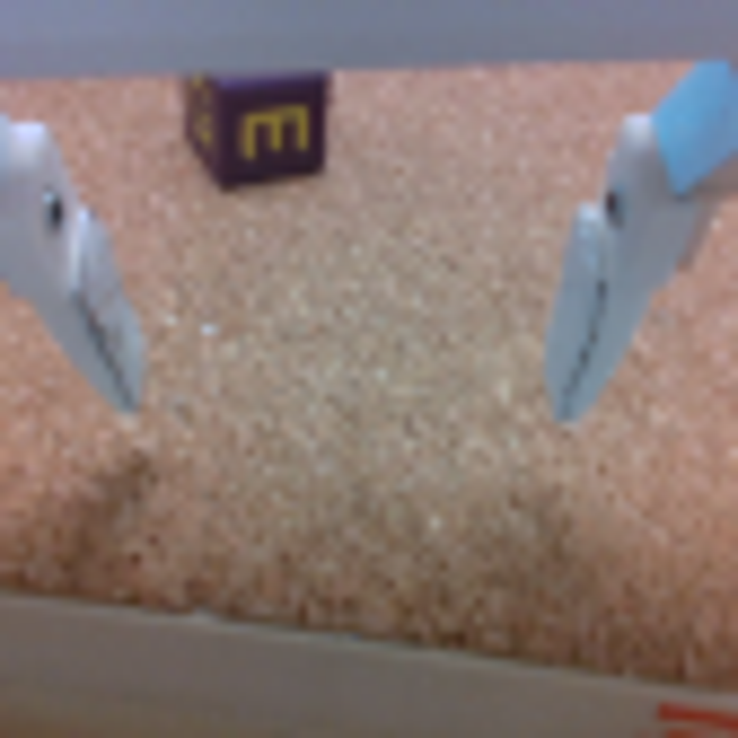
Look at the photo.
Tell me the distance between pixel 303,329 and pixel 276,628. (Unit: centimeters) It's about 8.9 cm.
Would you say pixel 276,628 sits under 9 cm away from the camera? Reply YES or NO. NO
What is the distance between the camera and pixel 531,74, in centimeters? Looks like 36.7 cm.
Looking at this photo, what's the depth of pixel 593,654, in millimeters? About 186 mm.
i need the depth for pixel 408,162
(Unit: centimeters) It's roughly 31.2 cm from the lens.
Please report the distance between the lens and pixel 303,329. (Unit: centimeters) 24.7 cm, roughly.
